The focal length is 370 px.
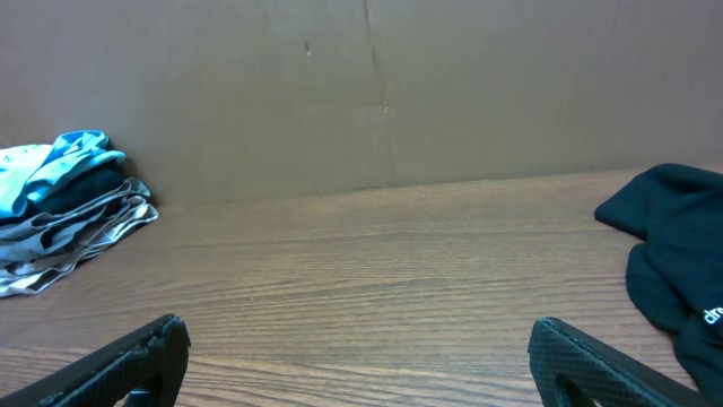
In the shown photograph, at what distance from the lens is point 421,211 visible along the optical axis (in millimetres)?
549

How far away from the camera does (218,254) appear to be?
1.783 ft

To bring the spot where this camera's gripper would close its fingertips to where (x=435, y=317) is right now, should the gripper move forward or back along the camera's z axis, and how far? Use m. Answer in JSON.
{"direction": "forward", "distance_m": 0.256}

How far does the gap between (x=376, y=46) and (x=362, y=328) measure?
405 mm

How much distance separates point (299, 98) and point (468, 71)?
268 millimetres

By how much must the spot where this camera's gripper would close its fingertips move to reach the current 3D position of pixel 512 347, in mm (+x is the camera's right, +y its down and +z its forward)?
(129, 87, 210)

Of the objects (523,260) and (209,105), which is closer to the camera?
(523,260)

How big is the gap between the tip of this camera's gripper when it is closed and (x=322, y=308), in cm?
31.1

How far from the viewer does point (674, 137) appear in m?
0.53

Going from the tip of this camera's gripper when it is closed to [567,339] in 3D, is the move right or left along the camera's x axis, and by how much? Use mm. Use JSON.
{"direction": "right", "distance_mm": 46}

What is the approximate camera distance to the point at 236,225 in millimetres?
623

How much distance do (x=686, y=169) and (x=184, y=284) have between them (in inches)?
25.82

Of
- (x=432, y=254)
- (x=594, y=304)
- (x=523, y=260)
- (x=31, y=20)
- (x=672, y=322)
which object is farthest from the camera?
(x=31, y=20)

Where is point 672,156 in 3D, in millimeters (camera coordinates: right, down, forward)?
(470, -67, 542)

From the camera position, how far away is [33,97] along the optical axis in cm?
70.4

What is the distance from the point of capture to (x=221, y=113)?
644 millimetres

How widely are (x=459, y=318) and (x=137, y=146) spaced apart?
0.68 metres

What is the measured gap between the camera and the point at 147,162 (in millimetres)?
727

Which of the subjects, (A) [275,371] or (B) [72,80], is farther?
(B) [72,80]

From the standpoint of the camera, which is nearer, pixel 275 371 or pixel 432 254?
pixel 275 371

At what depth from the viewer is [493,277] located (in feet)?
1.27

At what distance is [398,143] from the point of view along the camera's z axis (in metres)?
0.61

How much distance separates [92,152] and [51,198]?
110 millimetres

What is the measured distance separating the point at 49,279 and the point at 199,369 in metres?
0.39

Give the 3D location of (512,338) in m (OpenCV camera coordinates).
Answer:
(0.132, 0.117, 0.313)

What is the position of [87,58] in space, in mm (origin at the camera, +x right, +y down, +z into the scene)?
(-479, -254, 642)

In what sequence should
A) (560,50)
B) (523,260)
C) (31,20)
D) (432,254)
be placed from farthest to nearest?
(31,20) > (560,50) > (432,254) > (523,260)
